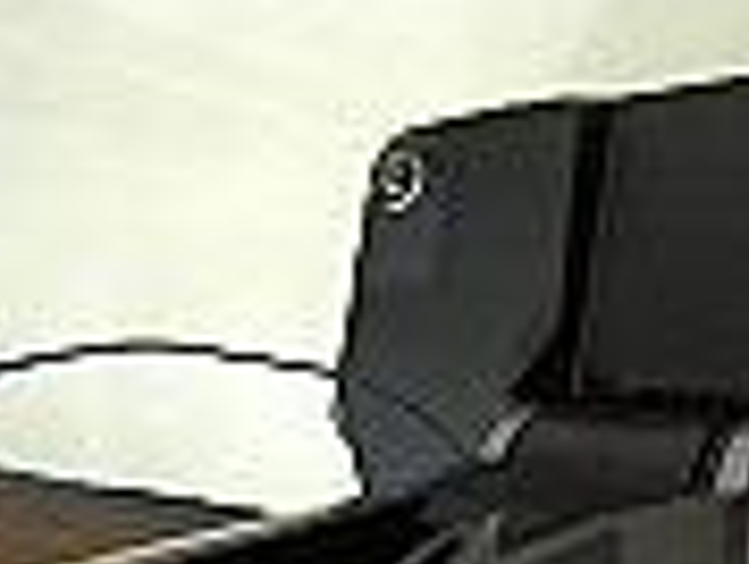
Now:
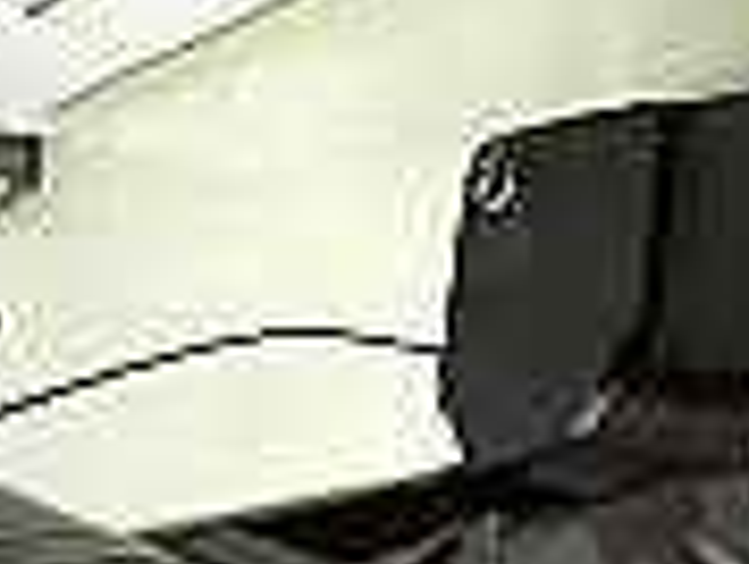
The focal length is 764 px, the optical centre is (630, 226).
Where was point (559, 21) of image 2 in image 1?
[478, 10]
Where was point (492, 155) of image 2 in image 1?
[399, 150]
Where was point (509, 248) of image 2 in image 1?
[415, 251]
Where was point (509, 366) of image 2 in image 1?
[414, 381]
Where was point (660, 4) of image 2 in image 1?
out of view
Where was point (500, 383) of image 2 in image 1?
[404, 400]
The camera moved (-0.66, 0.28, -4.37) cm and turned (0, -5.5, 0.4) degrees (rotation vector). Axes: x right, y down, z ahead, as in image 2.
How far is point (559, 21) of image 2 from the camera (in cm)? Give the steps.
In image 1: (478, 10)
Lens distortion: small
With the camera's turn undone = (478, 10) rotated by (0, 5.5, -0.4) degrees = (552, 14)
Disparity in x = 552 − 559 = -7 px, too small to triangulate
Depth by eye ≈ 106.1 cm
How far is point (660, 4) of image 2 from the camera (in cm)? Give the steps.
In image 1: out of view, so can't triangulate
Depth by eye ≈ 96.2 cm
